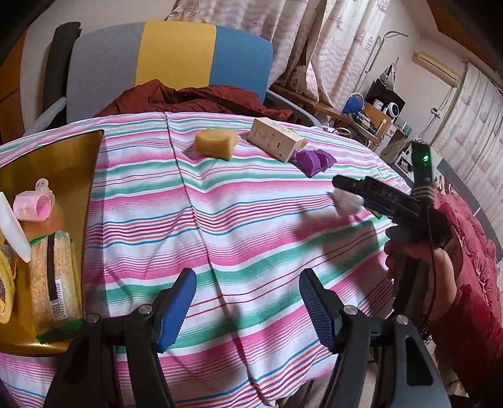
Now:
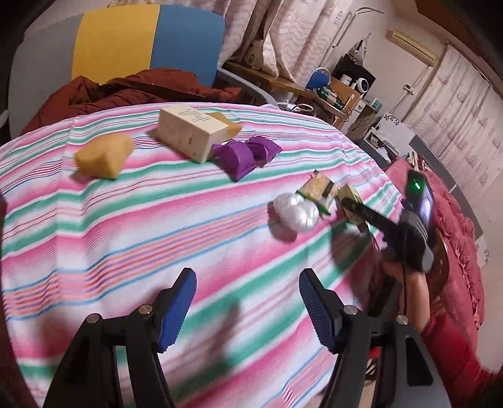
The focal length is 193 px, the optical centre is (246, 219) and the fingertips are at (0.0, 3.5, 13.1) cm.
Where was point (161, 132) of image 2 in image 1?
[253, 136]
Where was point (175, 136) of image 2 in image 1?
[266, 140]
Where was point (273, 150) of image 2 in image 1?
[331, 160]
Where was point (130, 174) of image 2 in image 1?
[238, 159]
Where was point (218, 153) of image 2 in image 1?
[296, 157]
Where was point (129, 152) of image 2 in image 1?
[235, 144]
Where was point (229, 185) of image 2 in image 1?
[306, 178]
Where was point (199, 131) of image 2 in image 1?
[287, 139]
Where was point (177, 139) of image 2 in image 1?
[267, 143]
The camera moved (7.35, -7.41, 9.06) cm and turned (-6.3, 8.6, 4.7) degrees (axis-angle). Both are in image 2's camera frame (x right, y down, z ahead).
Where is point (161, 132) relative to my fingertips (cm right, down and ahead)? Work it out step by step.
Same point in image 1: (253, 136)
Lens distortion: too large to triangulate
Depth by eye: about 25.1 cm
Right of the camera: about -13.0 cm
Down from the camera: about -13.2 cm
Offset = (right, down, depth) - fingertips = (-13.0, -13.2, 25.1) - (0.0, 3.5, 13.1) = (-13.0, -16.7, 12.0) cm
Between the fingers? no
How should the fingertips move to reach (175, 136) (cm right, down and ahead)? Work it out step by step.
Same point in image 1: (266, 140)
Lens distortion: too large to triangulate
Depth by eye: about 24.4 cm
Right of the camera: about -10.1 cm
Down from the camera: about -11.9 cm
Offset = (right, down, depth) - fingertips = (-10.1, -11.9, 24.4) - (0.0, 3.5, 13.1) = (-10.1, -15.4, 11.3) cm
Between the fingers? no
